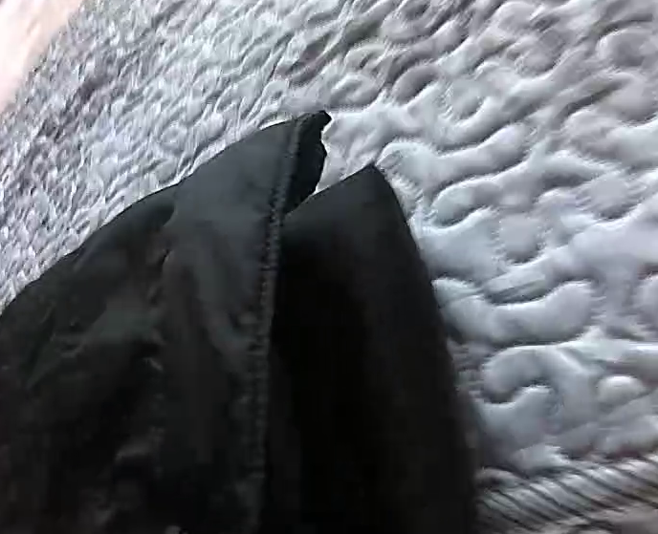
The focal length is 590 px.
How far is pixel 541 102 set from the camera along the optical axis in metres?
0.198

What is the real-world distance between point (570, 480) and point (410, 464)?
0.051 m

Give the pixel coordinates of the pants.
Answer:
(202, 388)

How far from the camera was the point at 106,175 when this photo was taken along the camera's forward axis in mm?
388

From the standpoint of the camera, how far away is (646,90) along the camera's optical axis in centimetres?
17.3

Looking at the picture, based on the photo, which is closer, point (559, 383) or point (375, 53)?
point (559, 383)

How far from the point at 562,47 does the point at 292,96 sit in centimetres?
13.7

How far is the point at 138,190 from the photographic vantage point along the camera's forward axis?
0.351 metres

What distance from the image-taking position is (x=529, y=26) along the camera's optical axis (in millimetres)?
211

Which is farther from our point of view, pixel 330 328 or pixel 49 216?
pixel 49 216

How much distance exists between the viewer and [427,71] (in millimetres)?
238

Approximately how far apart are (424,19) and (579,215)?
122 mm

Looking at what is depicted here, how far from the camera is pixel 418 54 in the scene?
0.798 ft

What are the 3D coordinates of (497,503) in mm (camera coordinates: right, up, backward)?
(54, -70, -166)

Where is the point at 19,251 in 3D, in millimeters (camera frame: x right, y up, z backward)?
(-265, 24, -462)

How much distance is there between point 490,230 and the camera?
0.645ft

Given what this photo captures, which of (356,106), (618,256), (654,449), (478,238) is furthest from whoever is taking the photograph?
(356,106)

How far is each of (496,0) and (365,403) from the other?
0.179 metres
